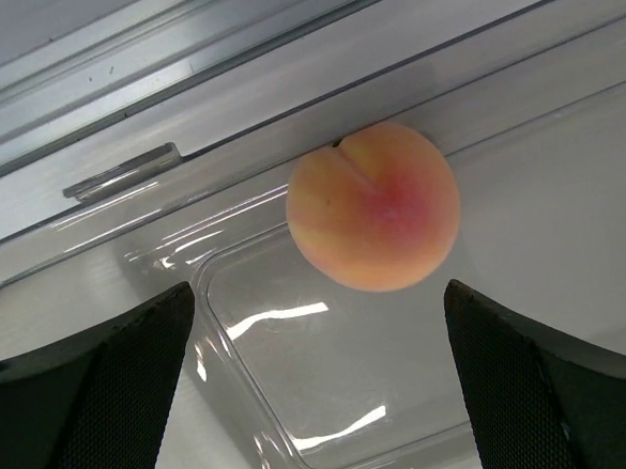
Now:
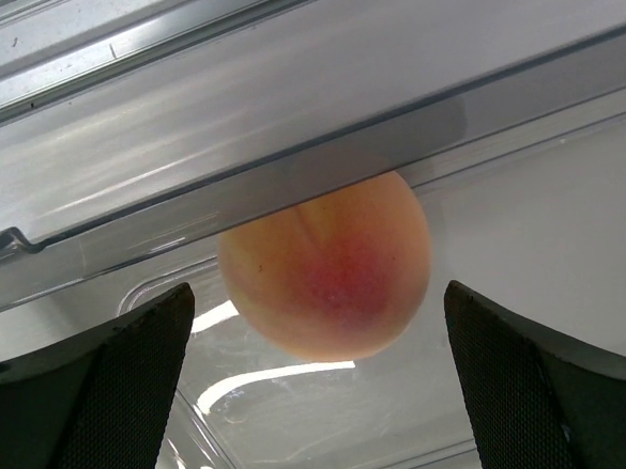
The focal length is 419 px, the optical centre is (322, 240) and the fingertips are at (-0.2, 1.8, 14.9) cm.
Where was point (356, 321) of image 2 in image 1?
[406, 233]
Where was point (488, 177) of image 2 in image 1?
[497, 152]
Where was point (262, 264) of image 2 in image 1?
[329, 198]
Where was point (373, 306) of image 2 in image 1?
[419, 222]
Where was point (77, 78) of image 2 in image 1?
[163, 89]
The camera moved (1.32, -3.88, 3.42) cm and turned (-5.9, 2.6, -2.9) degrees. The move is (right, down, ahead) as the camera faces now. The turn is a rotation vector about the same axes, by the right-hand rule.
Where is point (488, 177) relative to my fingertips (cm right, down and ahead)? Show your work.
In image 1: (497, 152)
Lens distortion: small
Without the rotation = (497, 152) rotated by (5.9, -2.6, 2.9) degrees = (485, 117)
Parallax in y = 117 - 177 = -60 px
Pixels from centre = 117 - 240 = -123 px
Depth = (focal length · move down - pixels from centre · move ahead) / parallax = (419 · (-3.88) - (-123) · 3.42) / (-60) = (-1625.72 - (-420.66)) / (-60) = -1205.06 / (-60) = 20.1 cm
Right of the camera = (x - centre x) · depth / focal length = (488 - 322) · 20.1 / 419 = 8.0 cm
Down from the camera = (y - centre y) · depth / focal length = (177 - 240) · 20.1 / 419 = -3.0 cm
Offset = (right, down, depth) - fingertips = (8.0, -3.0, 20.1) - (-0.2, 1.8, 14.9) = (8.2, -4.8, 5.2) cm
Would closing now pinch that exact spot? no
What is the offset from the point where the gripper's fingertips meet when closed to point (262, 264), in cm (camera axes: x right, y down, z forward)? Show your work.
In image 1: (329, 198)
Lens distortion: small
Without the rotation = (329, 198) rotated by (5.9, -2.6, 2.9) degrees = (313, 154)
Parallax in y = 154 - 264 = -110 px
Pixels from centre = 154 - 240 = -86 px
Depth = (focal length · move down - pixels from centre · move ahead) / parallax = (419 · (-3.88) - (-86) · 3.42) / (-110) = (-1625.72 - (-294.12)) / (-110) = -1331.6 / (-110) = 12.1 cm
Right of the camera = (x - centre x) · depth / focal length = (262 - 322) · 12.1 / 419 = -1.7 cm
Down from the camera = (y - centre y) · depth / focal length = (264 - 240) · 12.1 / 419 = 0.7 cm
Offset = (right, down, depth) - fingertips = (-1.7, 0.7, 12.1) - (-0.2, 1.8, 14.9) = (-1.5, -1.1, -2.8) cm
Would closing now pinch that exact spot? no
